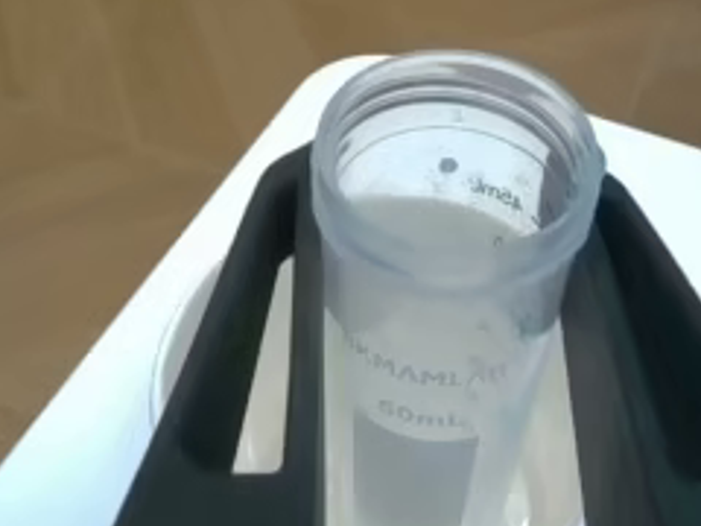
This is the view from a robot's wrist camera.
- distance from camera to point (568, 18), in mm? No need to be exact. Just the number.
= 1417
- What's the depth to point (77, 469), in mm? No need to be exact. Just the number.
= 237
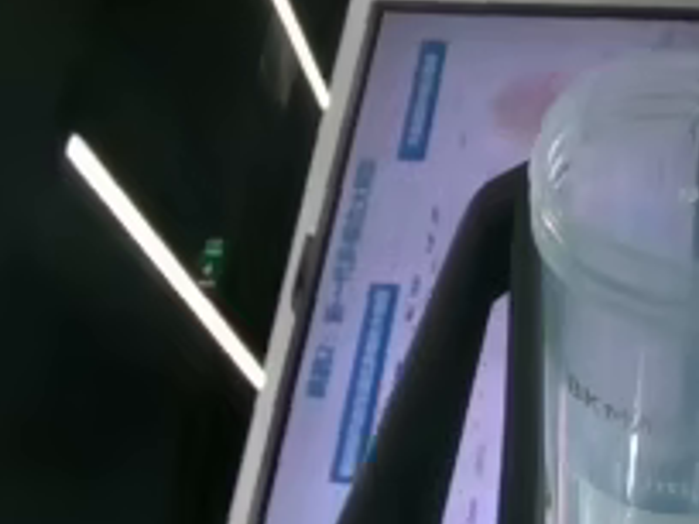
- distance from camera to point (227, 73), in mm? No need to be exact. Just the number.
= 5320
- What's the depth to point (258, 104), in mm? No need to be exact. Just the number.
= 5480
